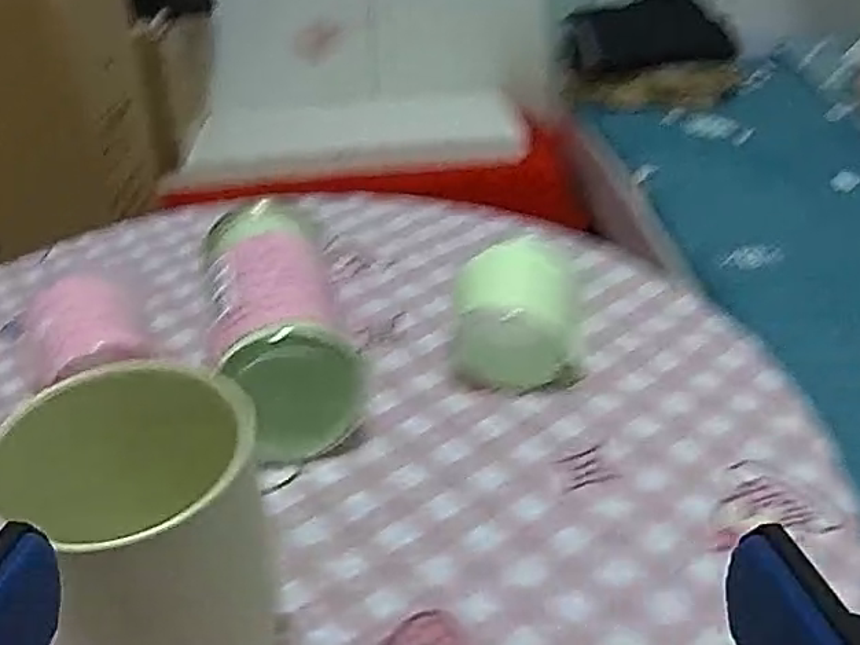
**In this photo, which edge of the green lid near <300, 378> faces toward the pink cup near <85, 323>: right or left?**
left

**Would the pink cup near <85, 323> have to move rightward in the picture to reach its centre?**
yes

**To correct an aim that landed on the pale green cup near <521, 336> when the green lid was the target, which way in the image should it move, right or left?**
left

